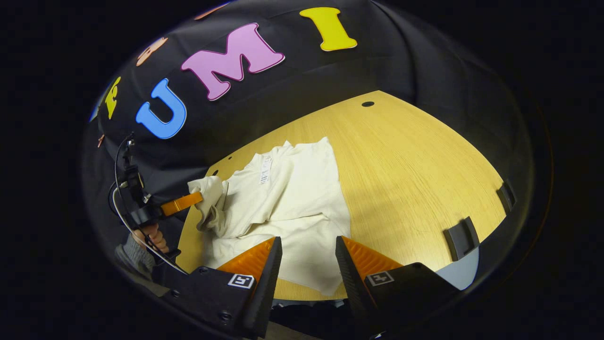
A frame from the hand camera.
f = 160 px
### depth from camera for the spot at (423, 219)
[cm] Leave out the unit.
18.7

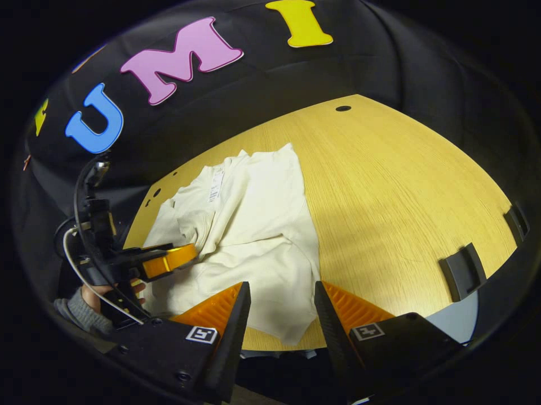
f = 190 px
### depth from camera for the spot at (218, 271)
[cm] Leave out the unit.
26.7

